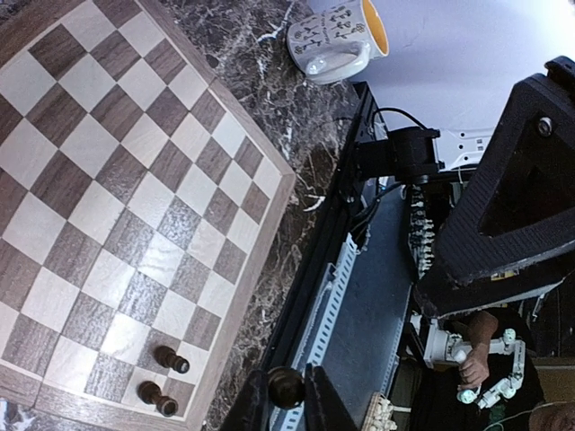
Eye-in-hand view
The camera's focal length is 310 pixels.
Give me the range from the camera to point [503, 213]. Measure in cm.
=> From the viewpoint of this photo, point [503, 213] is 8.4 centimetres away.
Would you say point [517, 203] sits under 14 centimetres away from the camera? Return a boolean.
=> True
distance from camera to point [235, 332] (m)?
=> The depth of point [235, 332] is 0.257 metres.
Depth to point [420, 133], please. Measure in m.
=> In this image, the depth of point [420, 133] is roughly 0.403 metres.
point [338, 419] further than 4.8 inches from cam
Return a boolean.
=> False
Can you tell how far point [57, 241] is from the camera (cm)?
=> In this image, the depth of point [57, 241] is roughly 14.5 centimetres.
